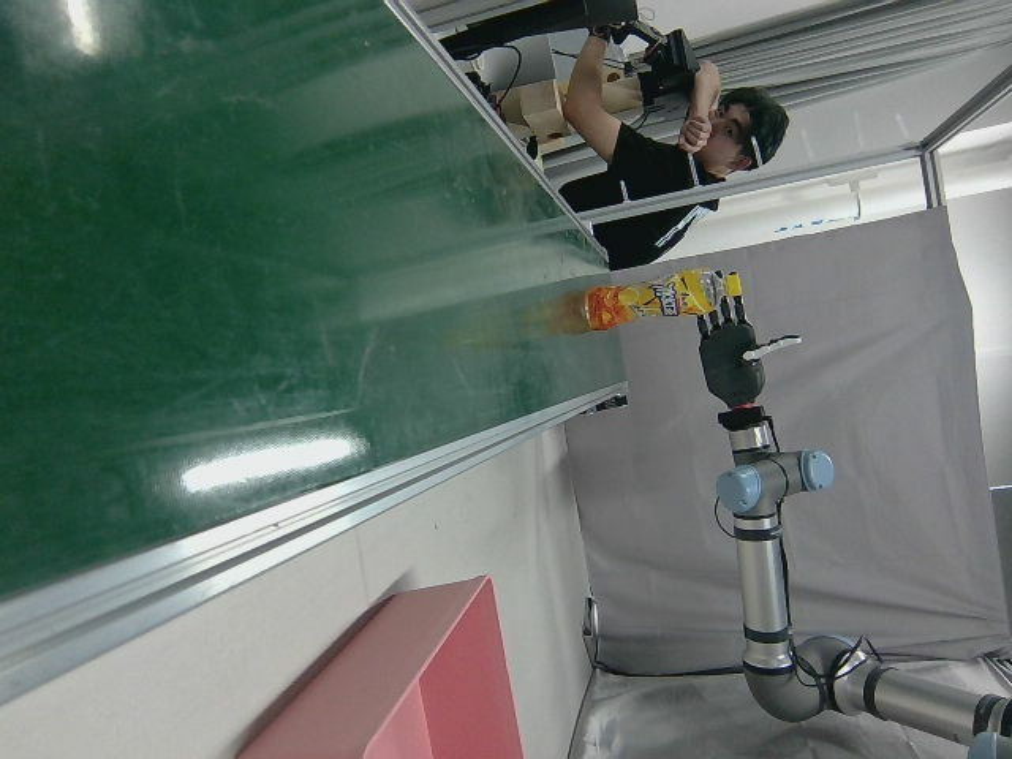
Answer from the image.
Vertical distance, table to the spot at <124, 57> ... 0.0 in.
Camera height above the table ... 4.9 in.
